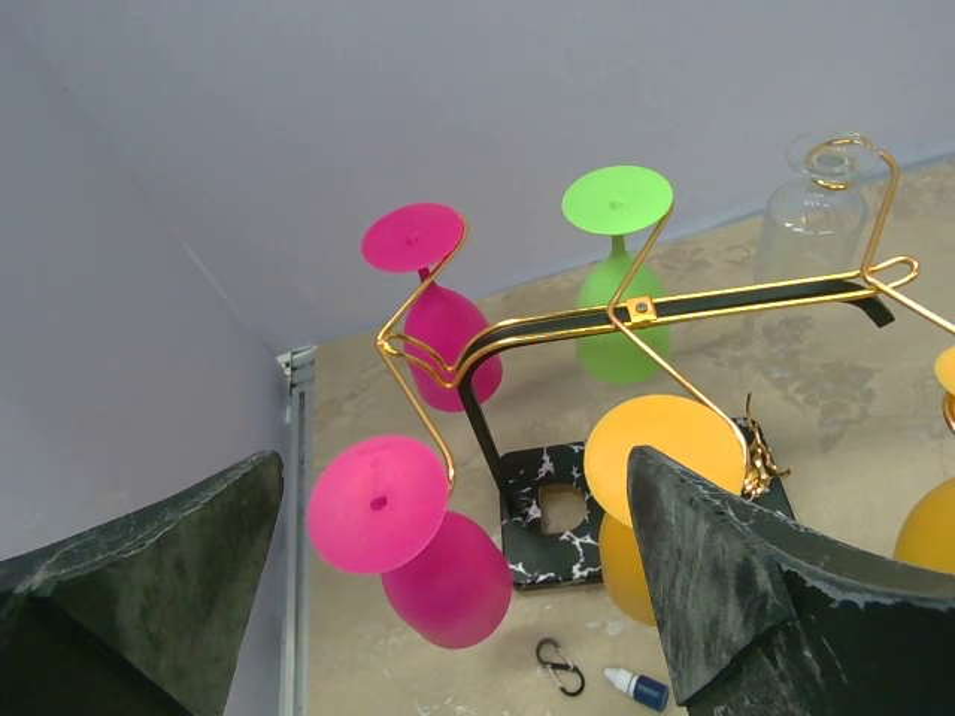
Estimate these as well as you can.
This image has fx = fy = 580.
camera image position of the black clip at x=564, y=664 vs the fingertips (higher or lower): lower
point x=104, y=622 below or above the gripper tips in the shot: below
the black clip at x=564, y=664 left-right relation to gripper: right
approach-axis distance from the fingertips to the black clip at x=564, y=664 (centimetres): 6.1
